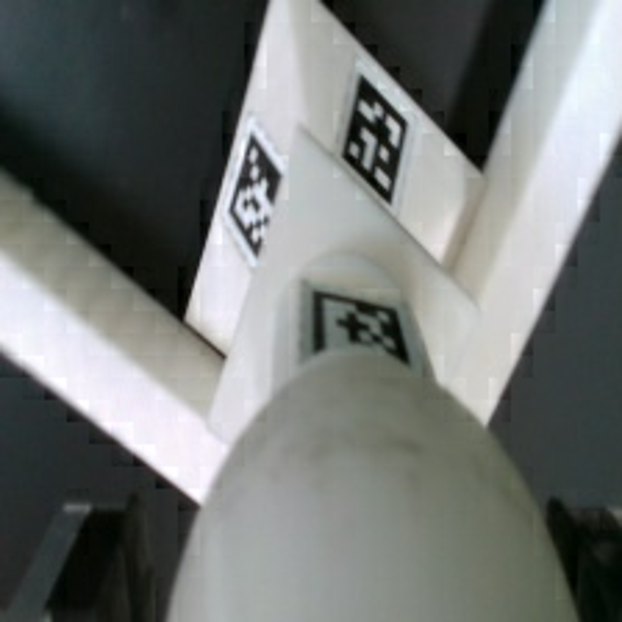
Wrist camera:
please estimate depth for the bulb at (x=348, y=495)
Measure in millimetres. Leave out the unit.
48

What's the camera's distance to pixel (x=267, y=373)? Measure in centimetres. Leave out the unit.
11.8

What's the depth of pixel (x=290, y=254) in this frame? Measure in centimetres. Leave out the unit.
11.1

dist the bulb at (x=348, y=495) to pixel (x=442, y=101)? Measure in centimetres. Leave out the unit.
13.8

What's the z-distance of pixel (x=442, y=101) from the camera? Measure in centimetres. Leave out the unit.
16.6

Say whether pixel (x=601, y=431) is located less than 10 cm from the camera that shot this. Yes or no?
no

